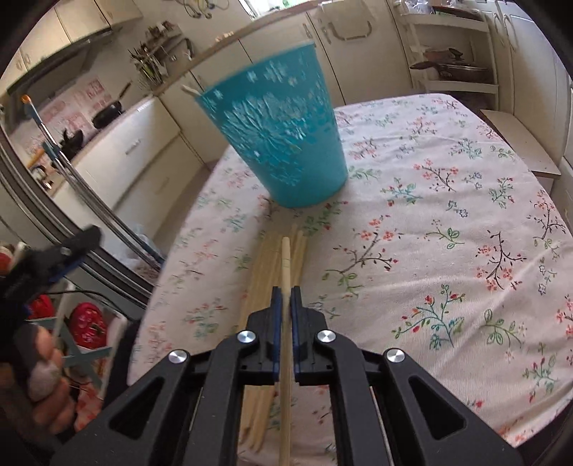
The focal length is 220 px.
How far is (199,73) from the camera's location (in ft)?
3.029

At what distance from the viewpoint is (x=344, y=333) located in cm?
14.0

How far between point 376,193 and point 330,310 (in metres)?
0.128

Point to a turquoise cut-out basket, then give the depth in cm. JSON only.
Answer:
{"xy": [279, 140], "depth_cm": 17.3}

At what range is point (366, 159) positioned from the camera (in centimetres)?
24.8

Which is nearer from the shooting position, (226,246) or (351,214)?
(351,214)

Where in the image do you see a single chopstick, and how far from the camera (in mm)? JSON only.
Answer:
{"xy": [285, 262], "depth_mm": 144}

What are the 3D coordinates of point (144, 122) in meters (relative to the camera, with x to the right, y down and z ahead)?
(-0.876, -0.727, 1.008)

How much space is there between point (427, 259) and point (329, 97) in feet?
0.553

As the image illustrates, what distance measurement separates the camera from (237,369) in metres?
0.063

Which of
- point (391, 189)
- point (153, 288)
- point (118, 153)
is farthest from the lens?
point (118, 153)

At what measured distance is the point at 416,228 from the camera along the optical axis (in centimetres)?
16.6

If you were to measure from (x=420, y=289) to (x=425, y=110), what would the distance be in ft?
1.030

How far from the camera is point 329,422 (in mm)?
102

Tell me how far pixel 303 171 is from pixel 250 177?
0.151 metres

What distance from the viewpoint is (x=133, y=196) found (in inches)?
40.61

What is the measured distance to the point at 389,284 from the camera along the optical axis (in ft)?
0.488

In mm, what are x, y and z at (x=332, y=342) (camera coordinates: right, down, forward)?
(17, 37, 73)

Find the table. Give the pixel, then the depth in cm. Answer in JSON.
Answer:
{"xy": [466, 251], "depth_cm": 13.1}

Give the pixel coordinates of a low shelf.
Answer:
[519,140]

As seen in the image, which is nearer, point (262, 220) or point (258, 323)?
point (258, 323)
